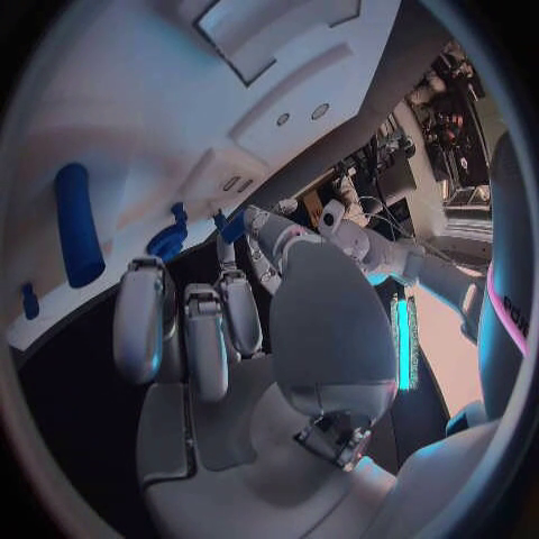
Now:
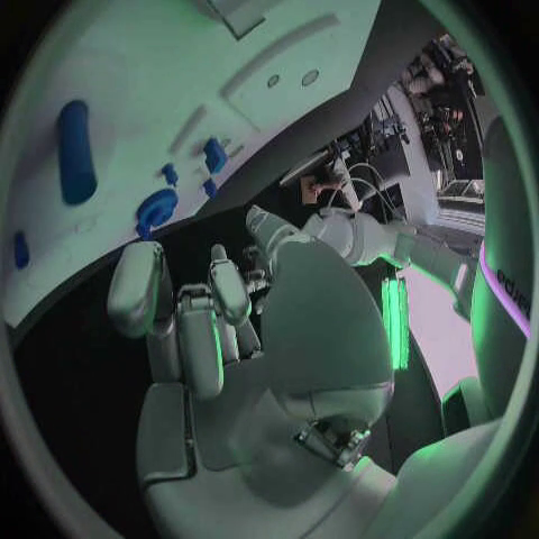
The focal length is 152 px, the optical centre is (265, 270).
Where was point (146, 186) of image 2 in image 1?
[155, 225]
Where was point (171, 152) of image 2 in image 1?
[179, 193]
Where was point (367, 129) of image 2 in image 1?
[374, 148]
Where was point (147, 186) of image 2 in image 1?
[156, 225]
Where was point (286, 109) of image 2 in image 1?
[296, 142]
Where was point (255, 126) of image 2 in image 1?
[264, 161]
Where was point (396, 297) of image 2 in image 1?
[406, 316]
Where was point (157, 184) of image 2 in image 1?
[166, 222]
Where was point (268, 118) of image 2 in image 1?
[278, 152]
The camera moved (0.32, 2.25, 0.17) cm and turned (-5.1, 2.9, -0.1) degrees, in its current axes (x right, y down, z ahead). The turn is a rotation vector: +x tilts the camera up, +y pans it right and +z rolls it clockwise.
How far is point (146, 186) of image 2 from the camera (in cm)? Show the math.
Match in image 1: (155, 225)
Lens distortion: too large to triangulate
Depth by eye ~ 13.1 cm
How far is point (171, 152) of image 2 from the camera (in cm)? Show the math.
Match in image 1: (179, 193)
Lens distortion: too large to triangulate
Depth by eye ~ 11.8 cm
